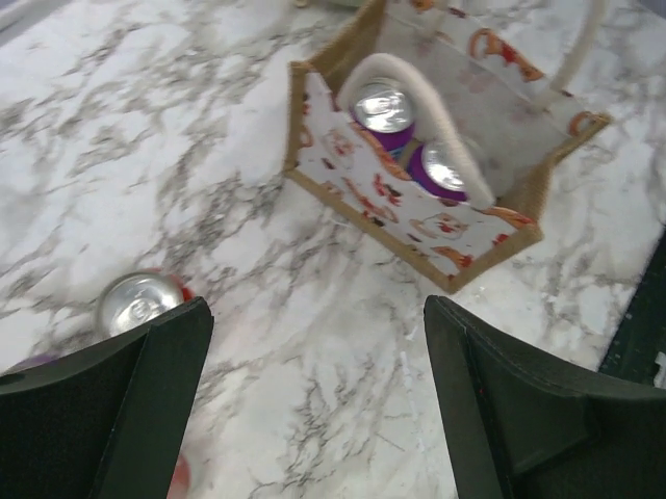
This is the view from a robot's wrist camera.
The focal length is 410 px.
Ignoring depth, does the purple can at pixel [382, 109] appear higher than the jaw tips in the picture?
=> yes
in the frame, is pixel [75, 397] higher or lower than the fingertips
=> lower
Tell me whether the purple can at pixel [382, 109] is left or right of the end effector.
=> right
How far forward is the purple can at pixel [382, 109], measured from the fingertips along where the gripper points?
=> 0.221 m
